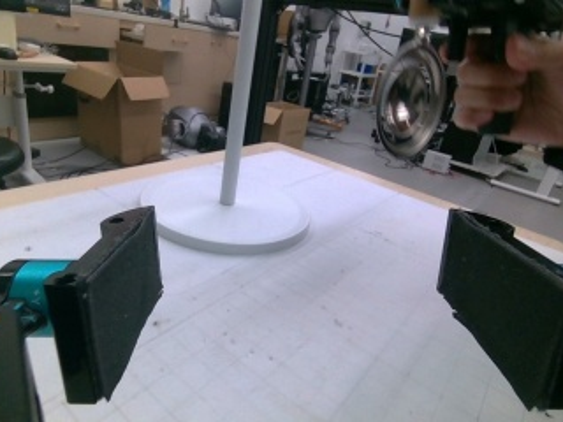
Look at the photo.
How far does the spot at (23,217) sit from the spot at (338,324)? I need it in m.
=> Roughly 0.329 m.
Can you tell how far the spot at (113,264) is from the camera? I need it in m.
=> Roughly 0.072 m.
Compute the depth of the spot at (329,201) in camera coordinates. I need it in m.
=> Roughly 0.570 m.
What's the range from the camera to the spot at (349,64)? I need it in m.
=> Roughly 4.931 m.
